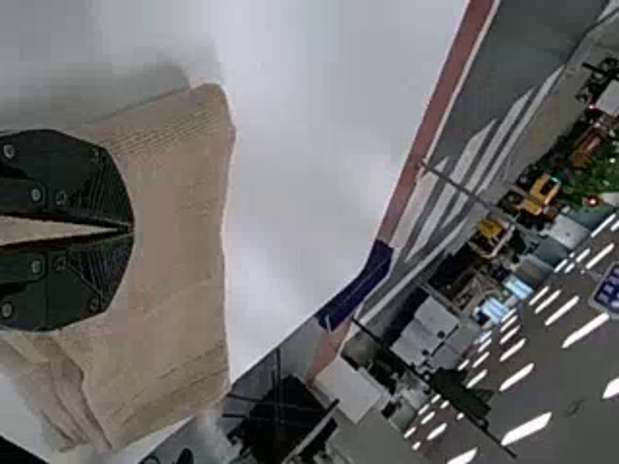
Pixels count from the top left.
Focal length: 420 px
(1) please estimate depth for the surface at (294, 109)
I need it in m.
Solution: Its depth is about 0.355 m.
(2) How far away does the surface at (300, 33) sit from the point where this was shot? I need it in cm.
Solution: Approximately 30.3 cm.
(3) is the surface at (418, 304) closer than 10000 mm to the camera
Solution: Yes
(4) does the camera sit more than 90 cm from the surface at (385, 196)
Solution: No
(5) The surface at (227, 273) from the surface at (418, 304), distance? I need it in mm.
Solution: Looks like 8516 mm.
